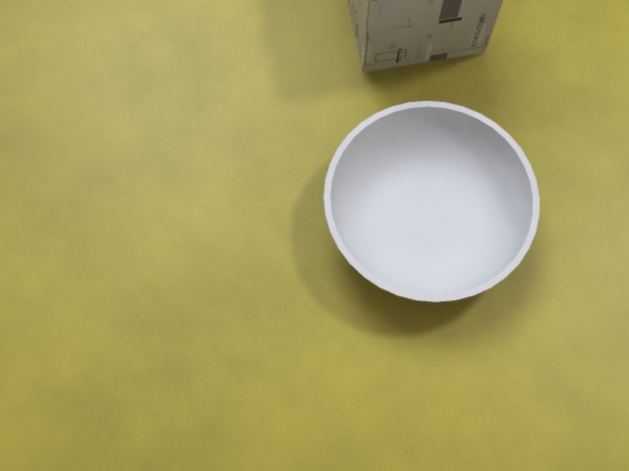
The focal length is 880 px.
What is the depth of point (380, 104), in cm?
45.2
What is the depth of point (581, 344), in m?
0.412
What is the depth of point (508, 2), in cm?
47.2
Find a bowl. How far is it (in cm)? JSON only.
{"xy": [431, 201], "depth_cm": 43.1}
